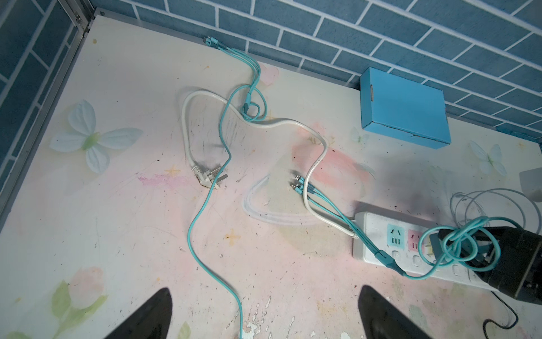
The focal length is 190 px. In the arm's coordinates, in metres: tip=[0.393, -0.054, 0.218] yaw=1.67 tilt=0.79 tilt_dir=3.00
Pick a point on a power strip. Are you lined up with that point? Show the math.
Power strip: at (394, 236)
Going straight down, the gripper lands at: (232, 258)
Gap right in the picture ≈ 0.266 m
Gap up in the picture ≈ 0.031 m
Picture right, in the arm's axes = (cos(yaw), sin(yaw)) = (cos(1.67), sin(1.67)) = (-0.099, 0.995)
Picture up, in the arm's axes = (-sin(yaw), cos(yaw)) = (-0.995, -0.099)
Move = gap right × picture right + gap up × picture up = 0.266 × (-0.099, 0.995) + 0.031 × (-0.995, -0.099) = (-0.057, 0.262) m
New position = tip + move = (0.393, -0.054) + (-0.057, 0.262) = (0.336, 0.208) m
Length of the move = √((-0.057)² + 0.262²) = 0.268 m
Lined up (within 0.02 m)? 0.268 ≥ 0.02, so no
